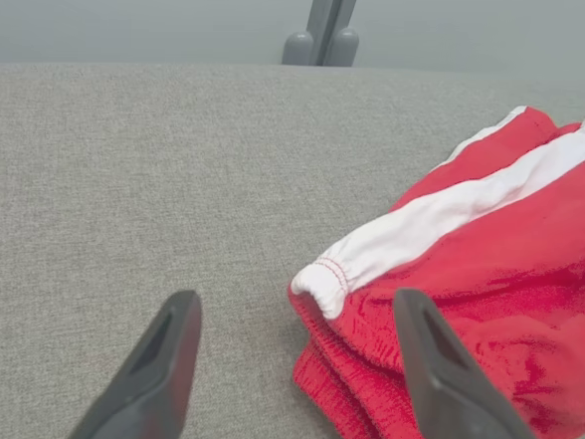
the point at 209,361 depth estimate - 20 cm
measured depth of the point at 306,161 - 30 cm
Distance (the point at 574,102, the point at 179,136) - 36 cm
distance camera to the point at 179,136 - 30 cm
